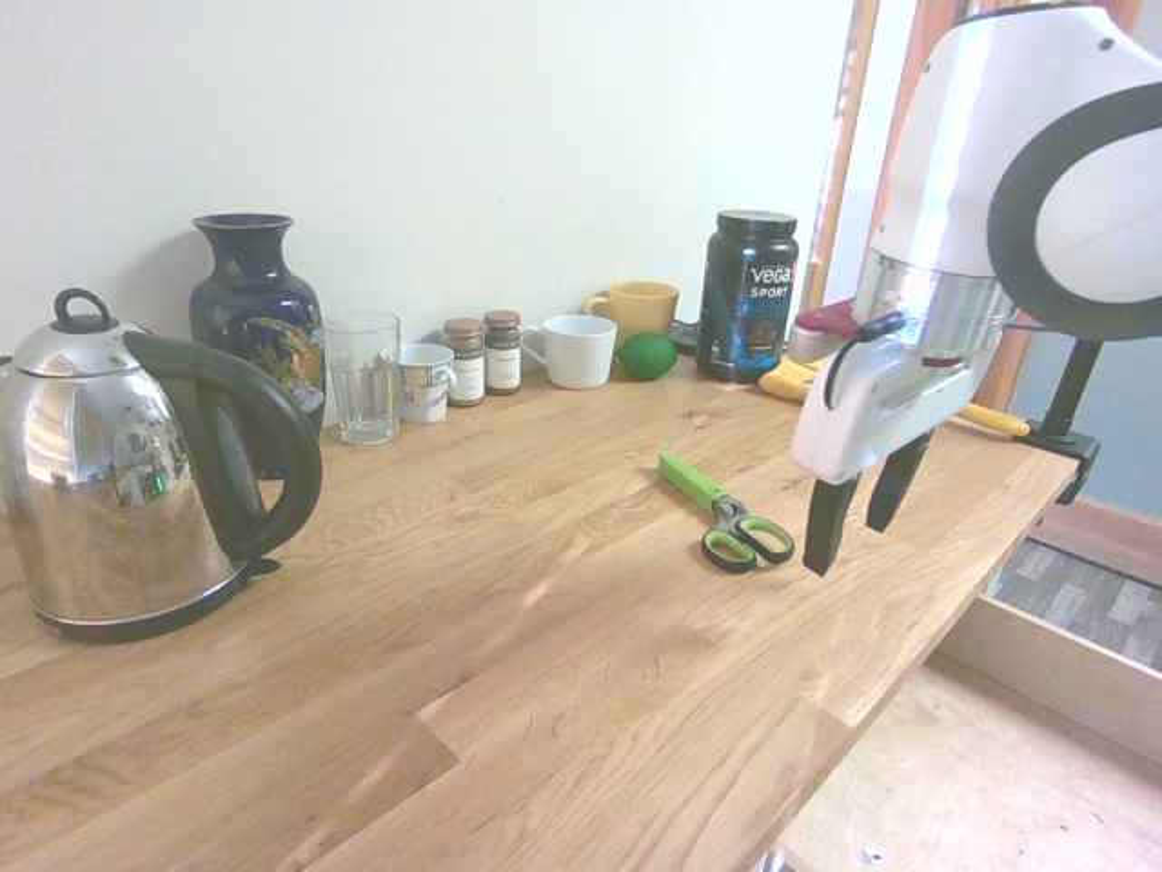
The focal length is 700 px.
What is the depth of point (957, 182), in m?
0.376
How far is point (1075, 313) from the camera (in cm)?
29.8
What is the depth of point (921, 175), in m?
0.389
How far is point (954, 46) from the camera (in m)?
0.369
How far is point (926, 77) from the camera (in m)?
0.386
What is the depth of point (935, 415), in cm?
49.2
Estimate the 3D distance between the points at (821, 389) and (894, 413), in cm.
6.1
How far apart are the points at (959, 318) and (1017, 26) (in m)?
0.147
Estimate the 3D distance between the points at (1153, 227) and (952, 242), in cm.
13.0
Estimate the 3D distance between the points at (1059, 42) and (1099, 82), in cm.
2.9
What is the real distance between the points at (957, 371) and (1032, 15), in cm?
22.1
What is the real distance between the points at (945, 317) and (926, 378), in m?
0.062
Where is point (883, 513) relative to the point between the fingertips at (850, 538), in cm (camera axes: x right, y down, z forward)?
3.3, -1.8, 1.7
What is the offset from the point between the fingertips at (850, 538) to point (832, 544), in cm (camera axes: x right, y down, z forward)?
-3.1, -0.3, -4.8
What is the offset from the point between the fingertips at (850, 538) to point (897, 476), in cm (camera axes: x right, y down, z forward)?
3.6, -4.8, -0.1
